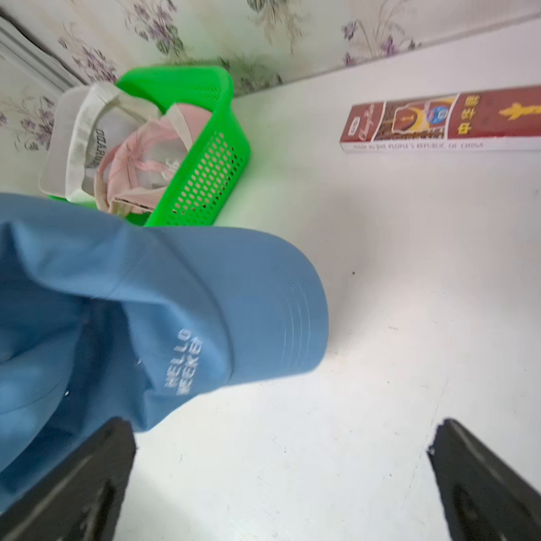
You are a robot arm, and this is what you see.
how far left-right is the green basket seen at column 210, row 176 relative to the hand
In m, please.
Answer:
left: 0.083 m
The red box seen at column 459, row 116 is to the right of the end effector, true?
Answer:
yes
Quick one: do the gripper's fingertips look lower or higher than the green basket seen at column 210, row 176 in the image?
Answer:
lower
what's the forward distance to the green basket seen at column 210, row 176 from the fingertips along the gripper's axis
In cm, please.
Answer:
33.3 cm
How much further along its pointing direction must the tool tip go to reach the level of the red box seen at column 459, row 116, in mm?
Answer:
246 mm
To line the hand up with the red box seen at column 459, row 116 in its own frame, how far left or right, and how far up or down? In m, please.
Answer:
right: 0.161 m; up: 0.061 m
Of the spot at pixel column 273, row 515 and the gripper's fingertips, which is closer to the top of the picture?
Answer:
the gripper's fingertips
